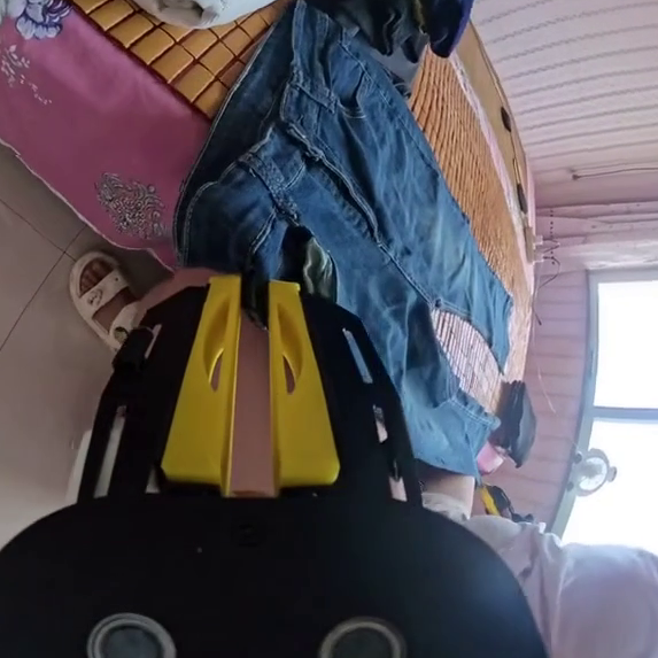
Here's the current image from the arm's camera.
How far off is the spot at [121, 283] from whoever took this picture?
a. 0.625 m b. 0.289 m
a. 0.625 m
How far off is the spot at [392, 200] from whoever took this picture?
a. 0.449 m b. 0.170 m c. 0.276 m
a. 0.449 m
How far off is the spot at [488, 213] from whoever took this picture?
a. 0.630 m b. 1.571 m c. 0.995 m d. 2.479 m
c. 0.995 m
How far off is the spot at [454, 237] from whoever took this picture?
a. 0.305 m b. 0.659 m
b. 0.659 m
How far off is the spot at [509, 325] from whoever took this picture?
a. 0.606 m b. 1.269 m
b. 1.269 m
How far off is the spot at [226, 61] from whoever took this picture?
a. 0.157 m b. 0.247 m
b. 0.247 m
